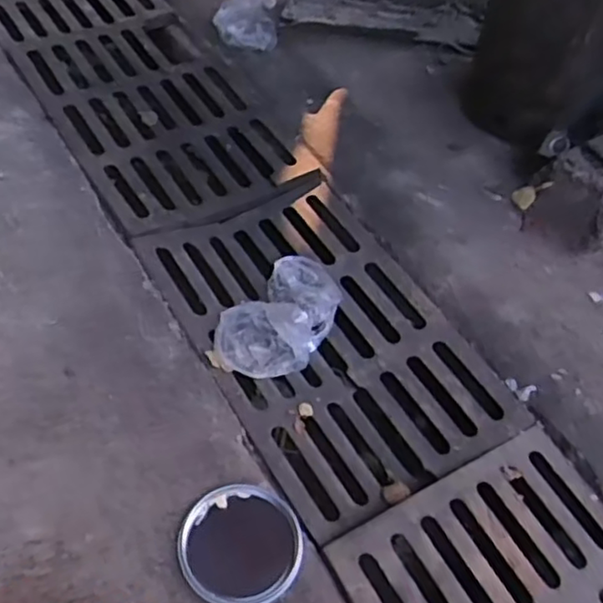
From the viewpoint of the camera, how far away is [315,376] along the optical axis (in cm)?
106.6

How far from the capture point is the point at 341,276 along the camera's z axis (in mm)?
1179

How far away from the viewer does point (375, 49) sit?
168.2 cm

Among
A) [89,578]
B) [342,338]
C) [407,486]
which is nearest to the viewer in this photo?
[89,578]

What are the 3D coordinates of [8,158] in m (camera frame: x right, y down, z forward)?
(-0.548, -0.268, 1.233)

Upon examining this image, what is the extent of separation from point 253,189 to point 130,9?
2.159 ft

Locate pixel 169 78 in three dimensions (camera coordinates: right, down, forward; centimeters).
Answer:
(-28.4, -47.9, 143.4)

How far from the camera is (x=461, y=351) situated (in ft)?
3.643

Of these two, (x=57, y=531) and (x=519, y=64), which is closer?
(x=57, y=531)

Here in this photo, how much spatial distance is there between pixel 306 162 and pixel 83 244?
46.5 centimetres

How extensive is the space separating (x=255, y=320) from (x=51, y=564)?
1.524ft

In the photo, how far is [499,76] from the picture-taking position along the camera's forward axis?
1.249 metres

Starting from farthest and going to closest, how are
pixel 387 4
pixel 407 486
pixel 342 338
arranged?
pixel 387 4 → pixel 342 338 → pixel 407 486

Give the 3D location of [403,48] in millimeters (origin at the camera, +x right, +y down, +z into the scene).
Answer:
(252, -625, 1664)

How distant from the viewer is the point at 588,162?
1247 mm

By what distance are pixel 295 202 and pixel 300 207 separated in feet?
0.059

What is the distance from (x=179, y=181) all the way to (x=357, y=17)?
74.0cm

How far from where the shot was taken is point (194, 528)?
0.838 metres

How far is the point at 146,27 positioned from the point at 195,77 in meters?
0.226

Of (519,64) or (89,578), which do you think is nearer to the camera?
(89,578)

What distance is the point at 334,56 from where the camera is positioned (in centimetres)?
164.4

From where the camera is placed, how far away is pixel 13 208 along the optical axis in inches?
45.40

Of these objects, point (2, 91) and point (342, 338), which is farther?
point (2, 91)
